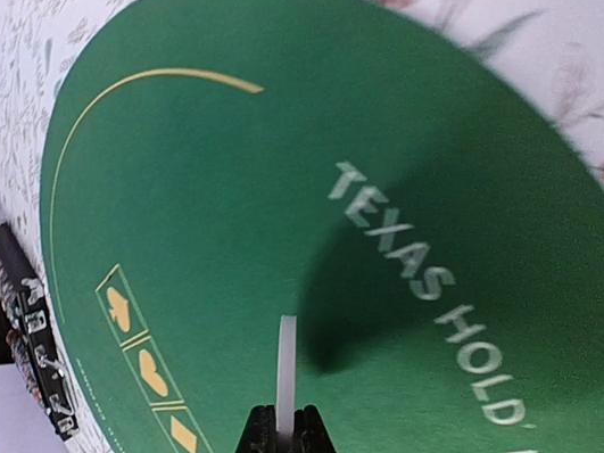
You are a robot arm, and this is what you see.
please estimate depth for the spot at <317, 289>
11.8 cm
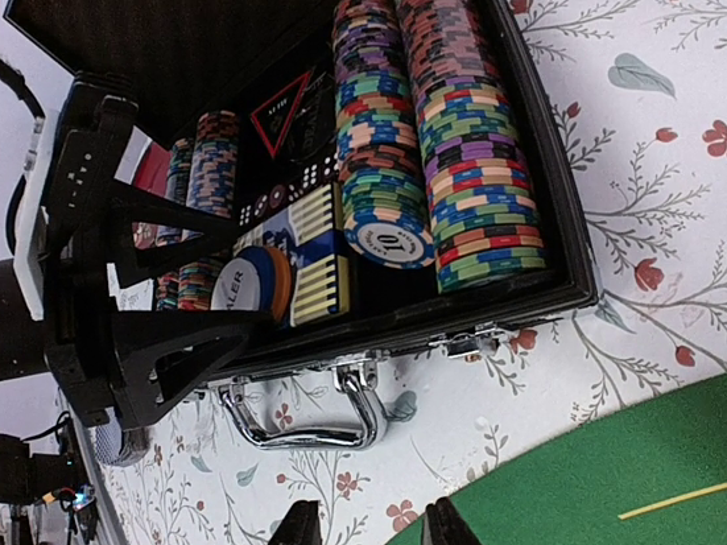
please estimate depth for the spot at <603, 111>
15.8 cm
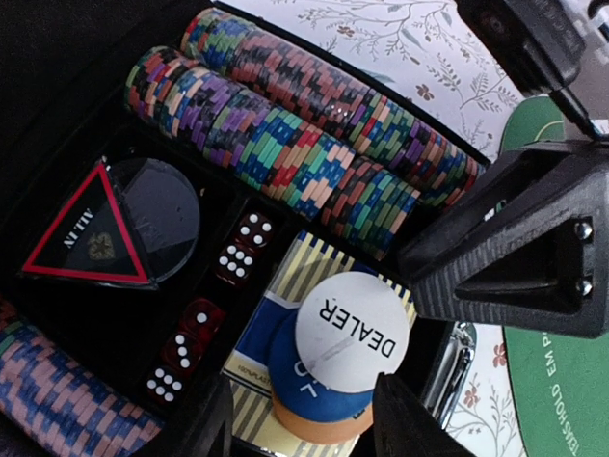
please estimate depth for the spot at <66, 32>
10.4 cm
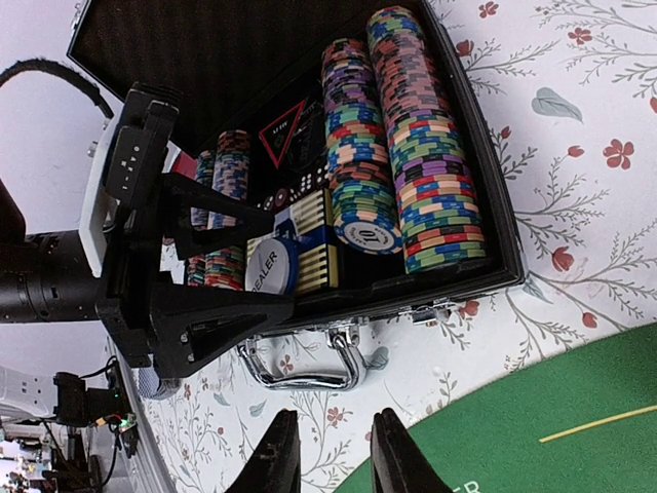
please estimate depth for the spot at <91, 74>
28.7 cm
